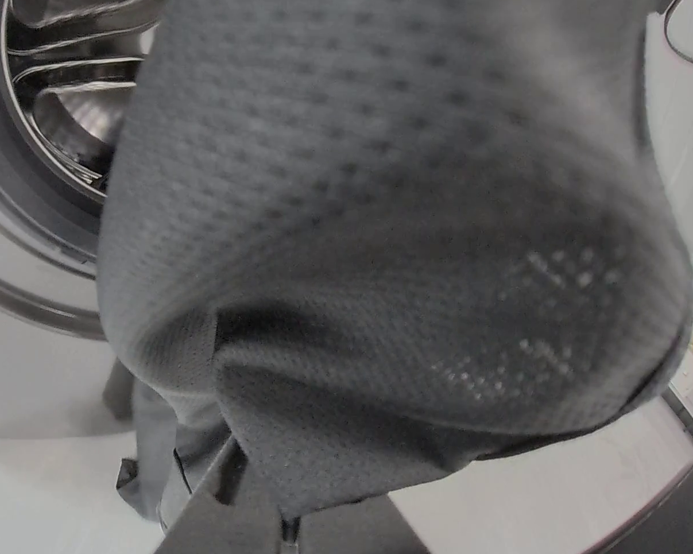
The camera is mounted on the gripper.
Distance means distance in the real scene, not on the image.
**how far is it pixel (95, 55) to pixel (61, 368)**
Looks like 37.8cm.

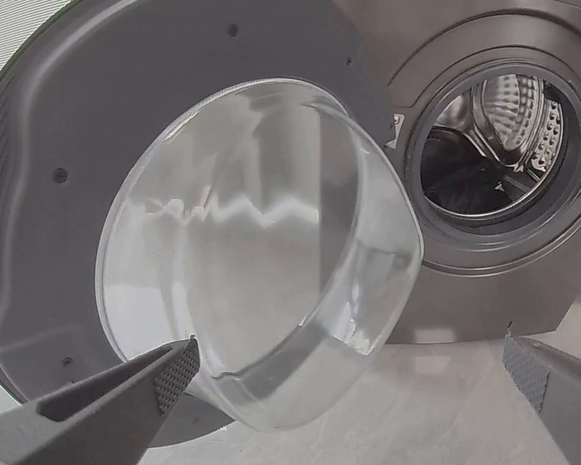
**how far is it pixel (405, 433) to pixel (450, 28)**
Looks like 68.9cm.

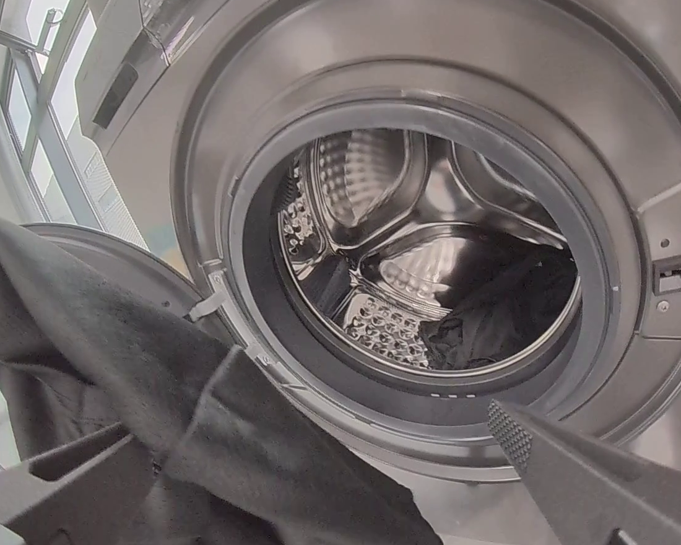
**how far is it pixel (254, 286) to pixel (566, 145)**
Looks like 28.5cm.

